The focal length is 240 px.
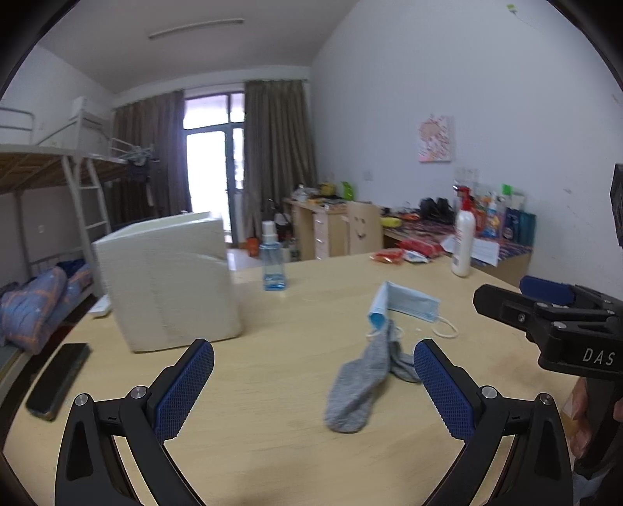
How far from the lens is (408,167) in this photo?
4.945 ft

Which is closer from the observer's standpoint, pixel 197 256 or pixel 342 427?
pixel 342 427

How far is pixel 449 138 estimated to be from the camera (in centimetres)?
107.5

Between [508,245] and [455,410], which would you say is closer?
[455,410]

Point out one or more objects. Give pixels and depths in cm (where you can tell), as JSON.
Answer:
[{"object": "white foam box", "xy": [168, 280], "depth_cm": 24.4}, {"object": "light blue face mask", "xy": [403, 306], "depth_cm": 34.0}, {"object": "grey sock", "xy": [364, 383], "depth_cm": 18.5}, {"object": "blue spray bottle", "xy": [271, 259], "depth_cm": 42.5}, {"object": "black phone", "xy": [58, 380]}]

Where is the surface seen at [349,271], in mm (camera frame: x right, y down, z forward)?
(80, 3, 517)

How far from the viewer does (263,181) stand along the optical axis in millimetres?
3314

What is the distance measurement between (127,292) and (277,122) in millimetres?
3665

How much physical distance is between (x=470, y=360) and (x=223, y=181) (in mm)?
3789

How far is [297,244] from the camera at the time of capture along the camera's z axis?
2.77m

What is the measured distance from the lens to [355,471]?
0.428 feet

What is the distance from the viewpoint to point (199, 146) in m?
3.04

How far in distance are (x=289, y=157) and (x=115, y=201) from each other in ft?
9.46

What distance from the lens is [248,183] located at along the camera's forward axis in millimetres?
3274

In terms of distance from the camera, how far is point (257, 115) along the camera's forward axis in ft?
9.76

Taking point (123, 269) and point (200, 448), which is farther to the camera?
point (123, 269)

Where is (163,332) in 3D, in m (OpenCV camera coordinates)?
(-0.193, 0.080, 0.260)

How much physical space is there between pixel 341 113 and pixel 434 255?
7.978ft
